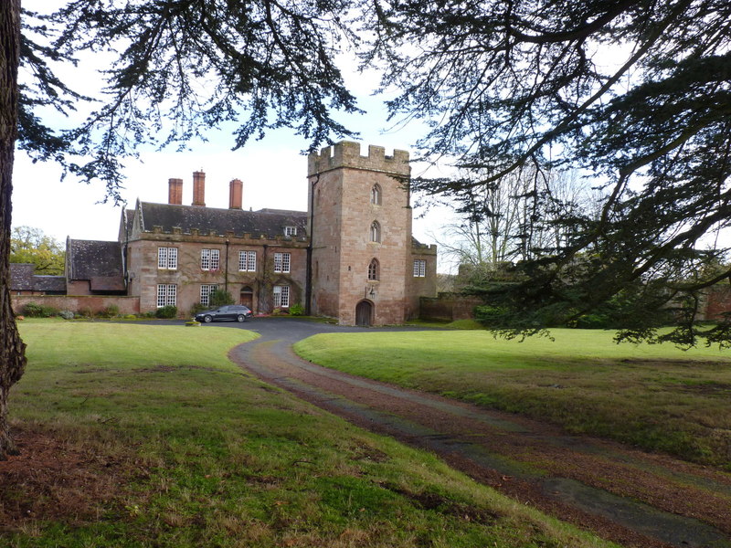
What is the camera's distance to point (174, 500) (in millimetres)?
4816

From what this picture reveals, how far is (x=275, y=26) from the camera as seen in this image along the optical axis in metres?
8.34

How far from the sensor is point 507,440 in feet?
32.9

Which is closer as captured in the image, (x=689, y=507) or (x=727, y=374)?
(x=689, y=507)

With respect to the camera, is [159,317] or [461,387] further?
[159,317]

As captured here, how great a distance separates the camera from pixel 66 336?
25.1 meters

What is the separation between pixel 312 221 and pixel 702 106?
4131 centimetres

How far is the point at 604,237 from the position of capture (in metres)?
9.45

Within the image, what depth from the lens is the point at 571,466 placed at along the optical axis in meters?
8.47

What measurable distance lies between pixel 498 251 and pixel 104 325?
2766cm

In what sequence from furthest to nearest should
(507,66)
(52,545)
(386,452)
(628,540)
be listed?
(507,66)
(386,452)
(628,540)
(52,545)

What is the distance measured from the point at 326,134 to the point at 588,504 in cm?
645

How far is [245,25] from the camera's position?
8312mm

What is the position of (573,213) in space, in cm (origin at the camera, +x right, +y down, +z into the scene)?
(354, -103, 950)

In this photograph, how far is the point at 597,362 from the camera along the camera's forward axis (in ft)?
63.3

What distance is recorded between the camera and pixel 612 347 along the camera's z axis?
25734 mm

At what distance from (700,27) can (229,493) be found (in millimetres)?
9989

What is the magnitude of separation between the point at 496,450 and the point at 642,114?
5671 mm

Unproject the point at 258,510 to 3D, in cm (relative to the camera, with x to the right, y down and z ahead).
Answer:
(-93, 204, 482)

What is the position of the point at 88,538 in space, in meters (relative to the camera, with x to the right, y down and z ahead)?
(-2.00, 1.91, 4.02)

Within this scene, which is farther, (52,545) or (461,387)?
(461,387)

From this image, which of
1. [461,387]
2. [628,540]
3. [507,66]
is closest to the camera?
[628,540]

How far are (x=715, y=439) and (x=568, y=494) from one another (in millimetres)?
3778
